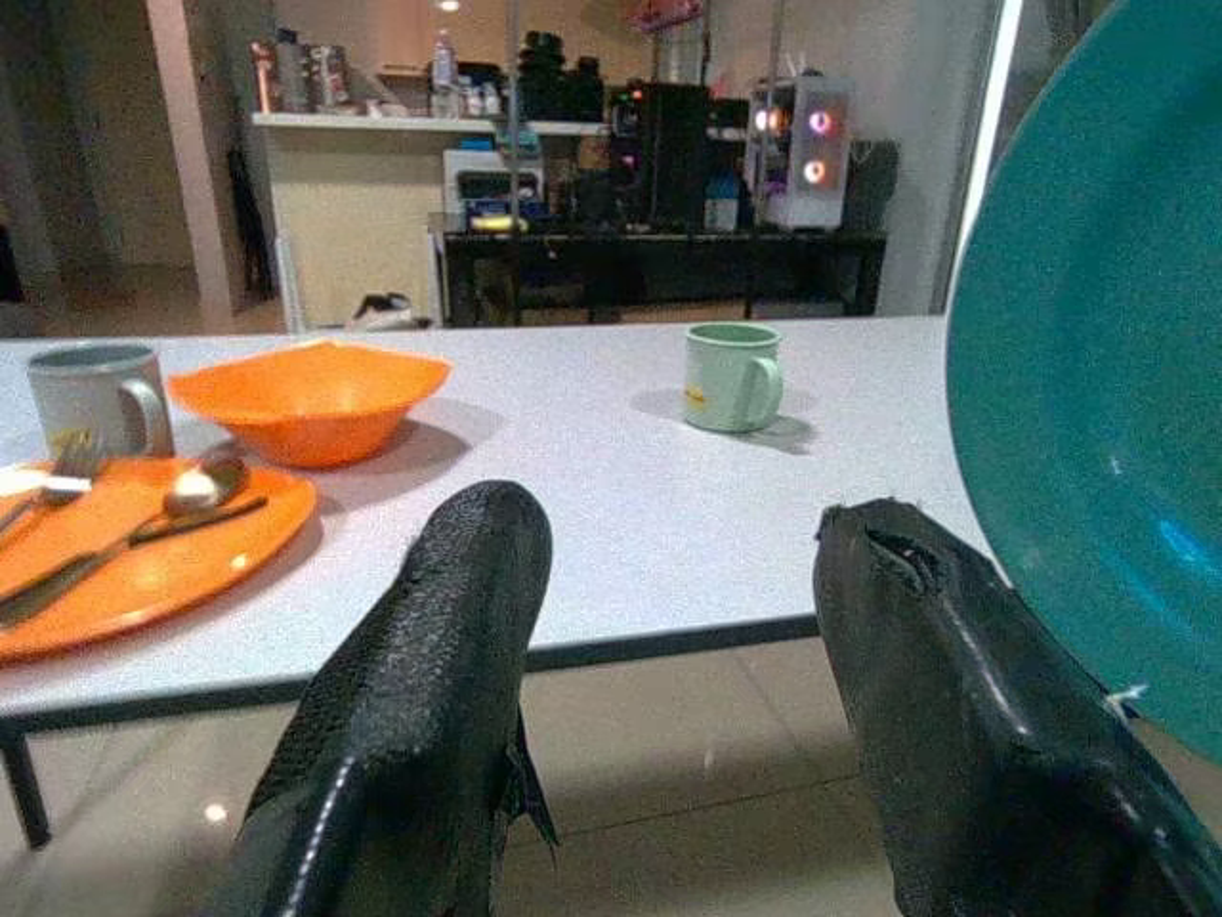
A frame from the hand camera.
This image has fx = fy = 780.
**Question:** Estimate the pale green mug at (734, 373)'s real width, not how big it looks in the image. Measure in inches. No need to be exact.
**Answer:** My estimate is 3 inches.

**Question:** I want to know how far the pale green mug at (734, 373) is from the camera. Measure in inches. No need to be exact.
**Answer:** Approximately 25 inches.

